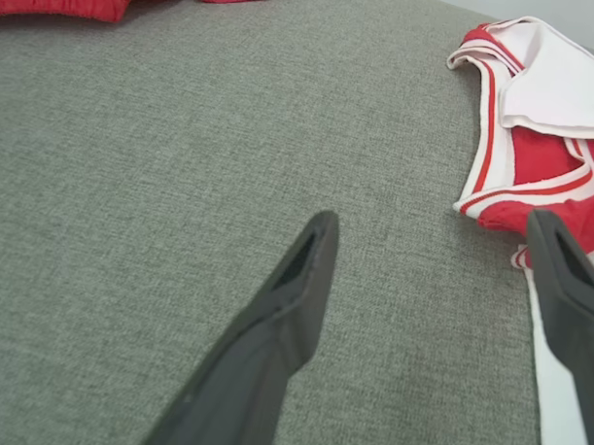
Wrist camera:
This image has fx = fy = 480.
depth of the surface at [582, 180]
~0.191 meters.

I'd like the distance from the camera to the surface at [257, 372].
~0.076 meters.

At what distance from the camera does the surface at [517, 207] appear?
~0.158 meters.

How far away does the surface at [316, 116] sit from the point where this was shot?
~0.224 meters.

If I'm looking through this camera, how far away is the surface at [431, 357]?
~0.156 meters.

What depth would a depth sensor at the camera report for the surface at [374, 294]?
~0.168 meters.

